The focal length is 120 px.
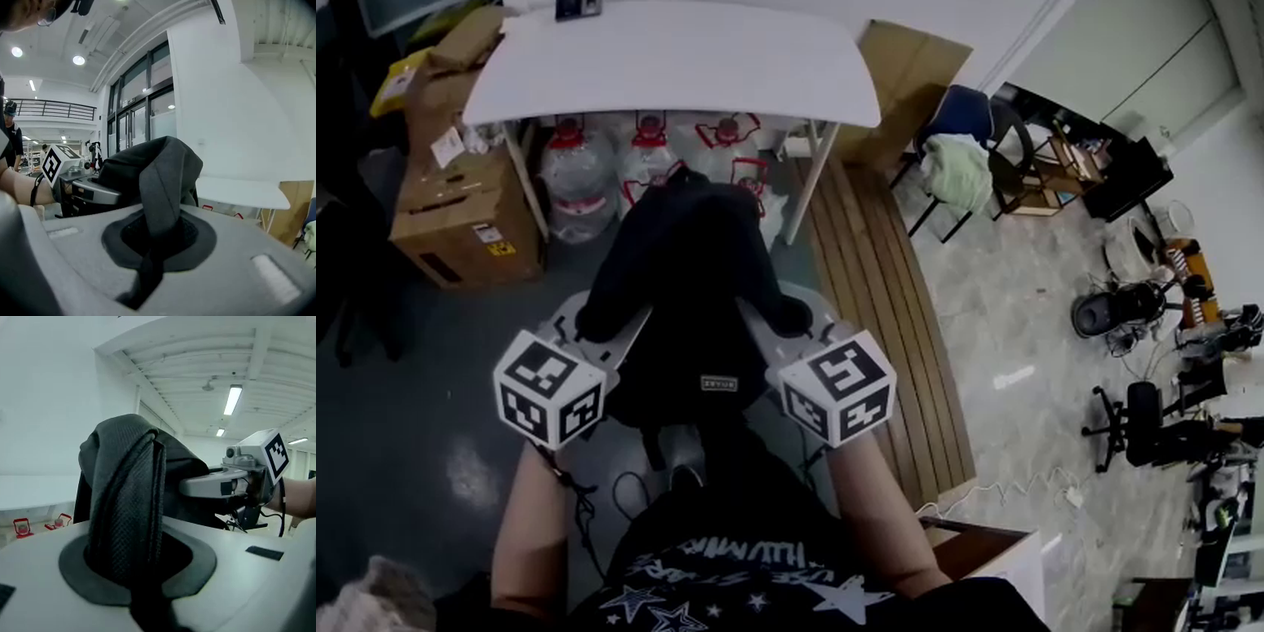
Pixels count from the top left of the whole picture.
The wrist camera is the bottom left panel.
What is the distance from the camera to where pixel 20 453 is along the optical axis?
25.29 inches

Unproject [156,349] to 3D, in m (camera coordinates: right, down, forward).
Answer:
(0.066, -1.793, 1.266)

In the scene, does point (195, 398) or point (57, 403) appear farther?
point (195, 398)

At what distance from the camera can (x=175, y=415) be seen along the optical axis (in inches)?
166.08

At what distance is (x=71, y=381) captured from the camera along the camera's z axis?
880 millimetres

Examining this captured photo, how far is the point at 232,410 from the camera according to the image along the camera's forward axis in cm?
240.3

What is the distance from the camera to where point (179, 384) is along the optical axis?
2.188m

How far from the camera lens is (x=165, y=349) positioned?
1.265 m

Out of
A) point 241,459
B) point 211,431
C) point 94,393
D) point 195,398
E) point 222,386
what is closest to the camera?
point 241,459

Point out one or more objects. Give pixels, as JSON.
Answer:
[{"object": "bag", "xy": [139, 469]}]

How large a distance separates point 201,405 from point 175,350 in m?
2.048

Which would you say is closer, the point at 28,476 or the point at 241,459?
the point at 241,459

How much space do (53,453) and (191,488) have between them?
4.416 feet

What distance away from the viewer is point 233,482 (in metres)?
0.169

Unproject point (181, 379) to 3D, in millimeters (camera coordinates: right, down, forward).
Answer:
(533, -1809, 2024)

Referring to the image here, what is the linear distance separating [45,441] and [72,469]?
17.72 inches

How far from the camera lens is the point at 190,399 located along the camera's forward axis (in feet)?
9.263

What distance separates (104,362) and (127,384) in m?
0.626
